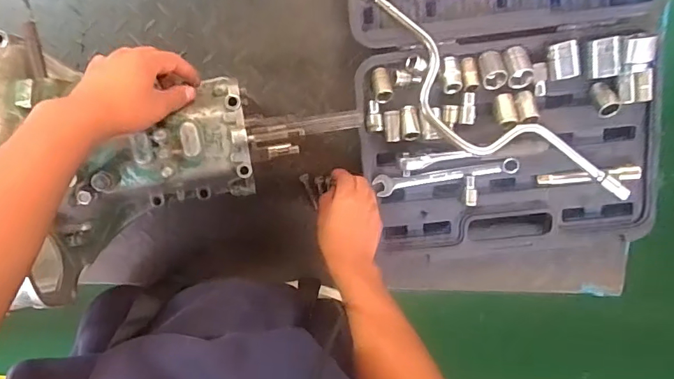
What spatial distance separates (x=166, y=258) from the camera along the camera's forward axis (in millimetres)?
661

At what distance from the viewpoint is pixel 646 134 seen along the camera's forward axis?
26.10 inches

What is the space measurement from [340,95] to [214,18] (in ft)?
0.649

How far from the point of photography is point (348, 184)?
0.574 m

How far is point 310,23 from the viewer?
63.7cm

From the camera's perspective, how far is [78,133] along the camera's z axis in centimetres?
34.9

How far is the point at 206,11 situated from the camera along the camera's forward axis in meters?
0.618

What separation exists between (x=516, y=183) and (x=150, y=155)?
48.4 cm

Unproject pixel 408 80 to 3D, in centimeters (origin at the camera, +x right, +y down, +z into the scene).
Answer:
(9.1, -14.0, 61.2)

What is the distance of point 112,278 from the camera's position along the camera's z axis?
64.4 centimetres

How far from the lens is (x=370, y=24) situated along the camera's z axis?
0.609 m

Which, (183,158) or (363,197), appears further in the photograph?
(363,197)

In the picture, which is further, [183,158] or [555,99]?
[555,99]

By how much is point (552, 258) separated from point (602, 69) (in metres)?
0.263

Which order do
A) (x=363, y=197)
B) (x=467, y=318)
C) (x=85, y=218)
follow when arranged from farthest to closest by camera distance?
(x=467, y=318) → (x=363, y=197) → (x=85, y=218)

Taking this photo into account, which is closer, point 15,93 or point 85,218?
point 15,93

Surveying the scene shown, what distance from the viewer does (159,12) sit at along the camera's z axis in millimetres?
612

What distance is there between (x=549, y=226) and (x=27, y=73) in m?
0.665

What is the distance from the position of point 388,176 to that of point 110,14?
1.430 feet

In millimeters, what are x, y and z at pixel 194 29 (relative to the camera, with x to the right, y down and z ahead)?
(-194, -215, 619)

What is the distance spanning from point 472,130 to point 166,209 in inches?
17.44

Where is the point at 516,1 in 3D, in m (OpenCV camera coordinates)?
(0.232, -0.244, 0.634)

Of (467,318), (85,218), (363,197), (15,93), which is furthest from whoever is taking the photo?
(467,318)
